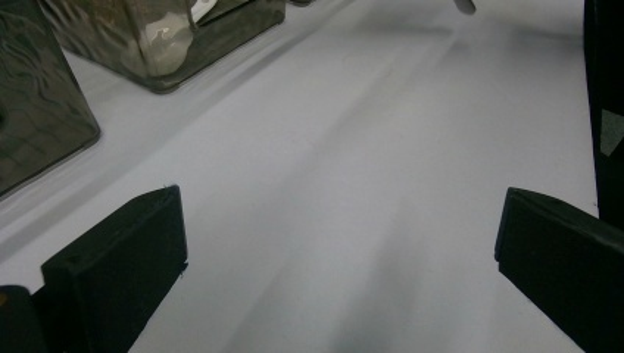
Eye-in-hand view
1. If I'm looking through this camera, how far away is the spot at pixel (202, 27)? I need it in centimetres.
20.9
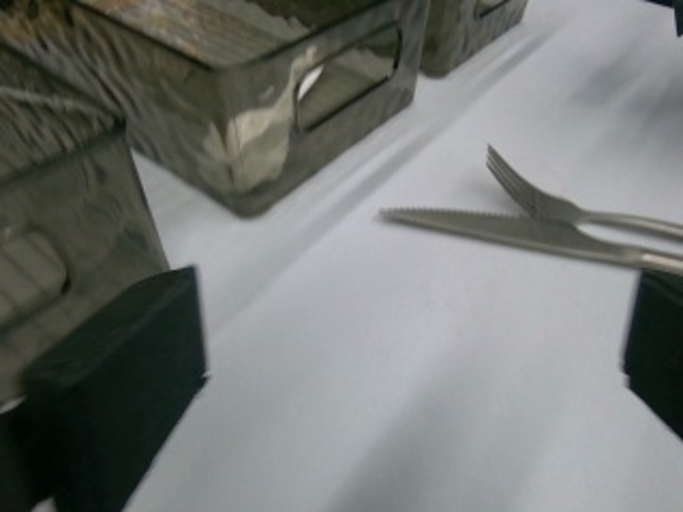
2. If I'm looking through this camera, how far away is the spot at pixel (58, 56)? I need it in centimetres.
24.6
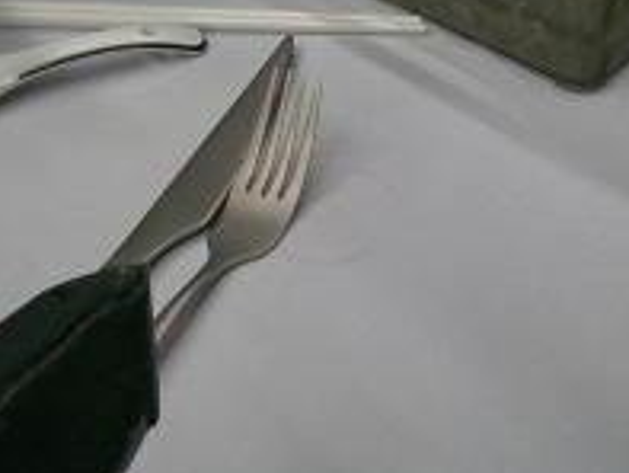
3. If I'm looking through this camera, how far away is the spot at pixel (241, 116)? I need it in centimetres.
24.5
